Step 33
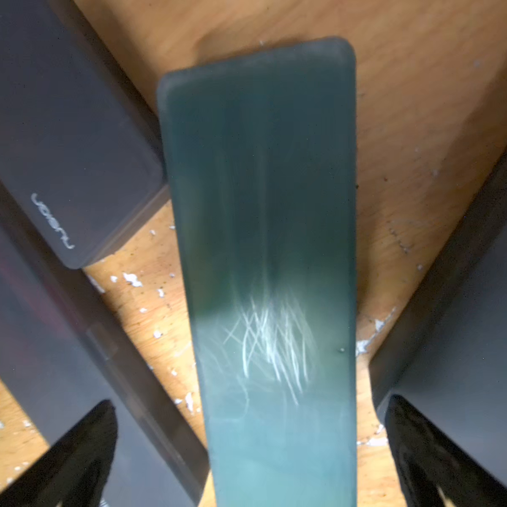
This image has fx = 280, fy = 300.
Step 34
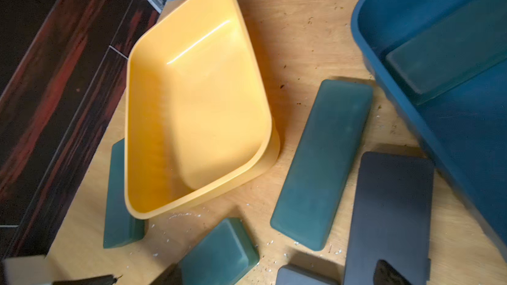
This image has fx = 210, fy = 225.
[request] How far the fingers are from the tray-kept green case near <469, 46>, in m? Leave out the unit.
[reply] 0.278
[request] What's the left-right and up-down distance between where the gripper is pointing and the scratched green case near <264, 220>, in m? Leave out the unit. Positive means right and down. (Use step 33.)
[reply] (0.002, -0.052)
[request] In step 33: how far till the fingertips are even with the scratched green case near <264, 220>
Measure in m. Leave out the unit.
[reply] 0.034
